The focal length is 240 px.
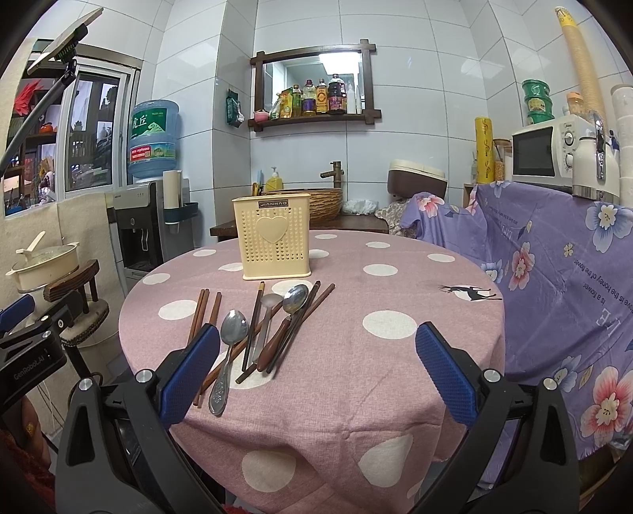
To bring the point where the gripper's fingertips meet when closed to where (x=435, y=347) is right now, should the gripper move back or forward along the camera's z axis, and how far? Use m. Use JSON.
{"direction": "back", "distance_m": 0.042}

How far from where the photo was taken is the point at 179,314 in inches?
12.72

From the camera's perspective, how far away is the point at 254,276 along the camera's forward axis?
457 millimetres

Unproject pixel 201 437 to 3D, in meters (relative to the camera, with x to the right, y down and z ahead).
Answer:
(-0.104, 0.164, 0.153)

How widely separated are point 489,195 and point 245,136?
134.8 centimetres

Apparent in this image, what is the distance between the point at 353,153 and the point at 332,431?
4.384 ft

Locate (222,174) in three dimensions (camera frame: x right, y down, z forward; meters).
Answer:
(-0.482, -0.405, 1.117)

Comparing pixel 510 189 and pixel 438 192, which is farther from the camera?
pixel 438 192

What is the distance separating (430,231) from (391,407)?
76.1 centimetres

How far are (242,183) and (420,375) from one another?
53.03 inches

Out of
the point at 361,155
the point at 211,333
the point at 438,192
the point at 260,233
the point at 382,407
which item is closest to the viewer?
the point at 211,333

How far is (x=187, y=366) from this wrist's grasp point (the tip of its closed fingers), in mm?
74

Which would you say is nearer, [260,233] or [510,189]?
[260,233]

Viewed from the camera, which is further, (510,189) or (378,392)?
(510,189)

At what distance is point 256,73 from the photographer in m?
1.182

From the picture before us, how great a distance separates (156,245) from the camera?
90.2 centimetres

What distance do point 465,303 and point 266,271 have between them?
14.03 inches

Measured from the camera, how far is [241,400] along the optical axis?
0.590 ft

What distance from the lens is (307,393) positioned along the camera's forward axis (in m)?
0.193

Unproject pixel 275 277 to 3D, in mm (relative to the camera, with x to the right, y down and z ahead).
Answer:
(-81, 43, 458)

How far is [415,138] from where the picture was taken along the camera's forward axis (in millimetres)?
1173

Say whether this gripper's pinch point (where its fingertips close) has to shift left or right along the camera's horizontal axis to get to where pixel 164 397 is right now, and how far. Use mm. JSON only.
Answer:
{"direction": "left", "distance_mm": 49}

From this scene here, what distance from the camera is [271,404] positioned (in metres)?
0.178

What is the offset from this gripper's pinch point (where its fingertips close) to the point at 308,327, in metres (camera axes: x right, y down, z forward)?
(-0.012, 0.055, 0.170)

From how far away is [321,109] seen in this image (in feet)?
3.772

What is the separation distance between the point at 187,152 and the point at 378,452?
1327mm

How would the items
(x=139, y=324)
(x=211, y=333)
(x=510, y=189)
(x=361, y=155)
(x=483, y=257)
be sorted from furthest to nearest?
(x=361, y=155) → (x=483, y=257) → (x=510, y=189) → (x=139, y=324) → (x=211, y=333)
